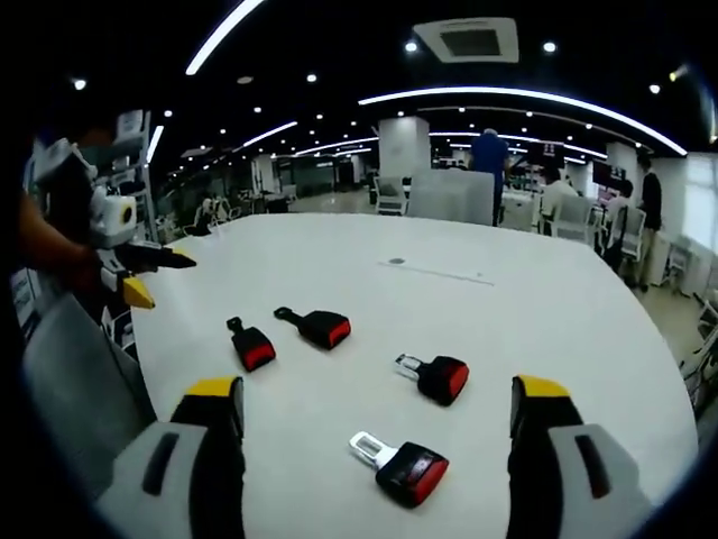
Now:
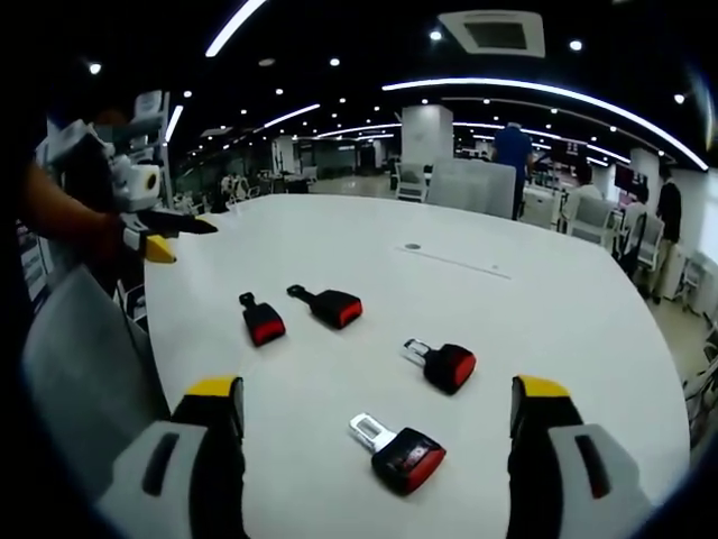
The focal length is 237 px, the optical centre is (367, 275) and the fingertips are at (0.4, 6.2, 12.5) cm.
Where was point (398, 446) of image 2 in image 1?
[401, 461]
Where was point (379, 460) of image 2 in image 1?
[383, 477]
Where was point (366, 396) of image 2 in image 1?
[362, 415]
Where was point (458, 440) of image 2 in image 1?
[457, 449]
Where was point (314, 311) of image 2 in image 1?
[303, 333]
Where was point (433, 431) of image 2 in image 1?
[433, 443]
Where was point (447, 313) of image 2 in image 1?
[434, 324]
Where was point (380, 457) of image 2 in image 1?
[384, 473]
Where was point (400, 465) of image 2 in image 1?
[404, 480]
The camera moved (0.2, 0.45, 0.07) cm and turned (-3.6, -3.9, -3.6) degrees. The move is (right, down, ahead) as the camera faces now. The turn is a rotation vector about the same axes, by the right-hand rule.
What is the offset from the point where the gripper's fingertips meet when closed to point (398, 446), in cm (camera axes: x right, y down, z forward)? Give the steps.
Match in image 1: (401, 461)
Lens distortion: too large to triangulate
Estimated depth ≈ 14.9 cm
Right of the camera ≈ 2.5 cm
Down from the camera ≈ 13.4 cm
From the fingertips = (right, down, depth) - fingertips = (2.5, 13.4, 14.9) - (0.4, 6.2, 12.5) = (2.1, 7.2, 2.4) cm
Would the fingertips close on that exact spot? no
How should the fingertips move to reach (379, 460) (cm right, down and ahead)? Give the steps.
Match in image 1: (383, 477)
Lens distortion: too large to triangulate
Estimated depth ≈ 14.1 cm
Right of the camera ≈ 1.0 cm
Down from the camera ≈ 14.3 cm
From the fingertips = (right, down, depth) - fingertips = (1.0, 14.3, 14.1) - (0.4, 6.2, 12.5) = (0.6, 8.1, 1.6) cm
Would the fingertips close on that exact spot? no
